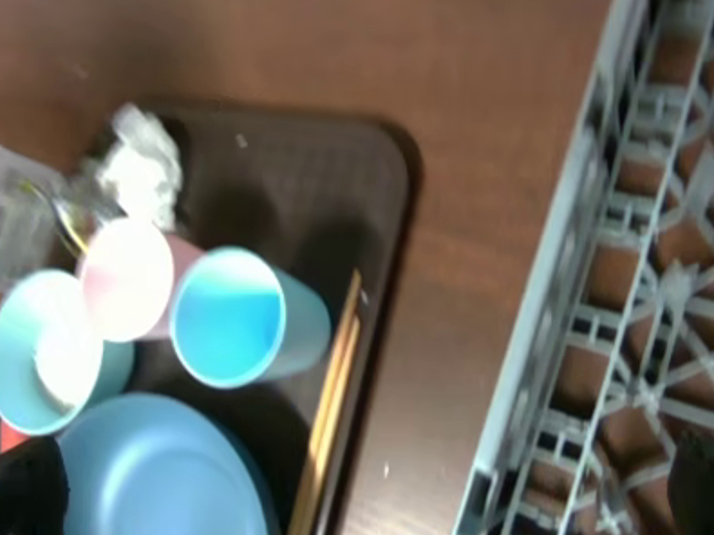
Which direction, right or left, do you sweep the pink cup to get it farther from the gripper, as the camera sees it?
left
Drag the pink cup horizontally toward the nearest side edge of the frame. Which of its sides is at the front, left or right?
left
